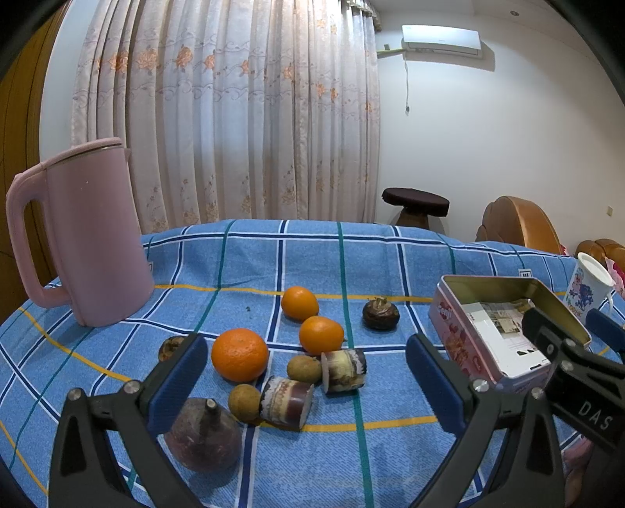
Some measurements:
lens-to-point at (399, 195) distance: 181.2 centimetres.
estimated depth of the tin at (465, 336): 17.0 centimetres.
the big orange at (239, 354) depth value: 16.5 centimetres.
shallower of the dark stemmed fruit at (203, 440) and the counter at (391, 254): The dark stemmed fruit.
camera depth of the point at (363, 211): 223.9 centimetres.
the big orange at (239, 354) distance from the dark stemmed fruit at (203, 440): 7.6 centimetres.
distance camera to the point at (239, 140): 98.0 centimetres.
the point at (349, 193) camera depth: 195.2 centimetres.
